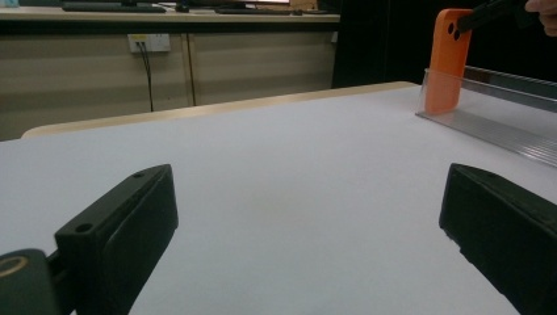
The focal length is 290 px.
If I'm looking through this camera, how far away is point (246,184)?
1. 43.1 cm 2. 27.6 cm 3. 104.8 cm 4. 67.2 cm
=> 2
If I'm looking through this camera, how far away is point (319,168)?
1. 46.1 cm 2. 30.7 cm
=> 2
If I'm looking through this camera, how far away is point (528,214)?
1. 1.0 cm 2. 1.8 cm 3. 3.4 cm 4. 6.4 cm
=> 4
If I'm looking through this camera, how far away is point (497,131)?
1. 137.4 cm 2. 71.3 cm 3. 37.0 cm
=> 3
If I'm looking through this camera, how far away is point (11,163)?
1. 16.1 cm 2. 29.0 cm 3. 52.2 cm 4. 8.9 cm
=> 2
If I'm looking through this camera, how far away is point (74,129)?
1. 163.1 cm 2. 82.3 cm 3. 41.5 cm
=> 3
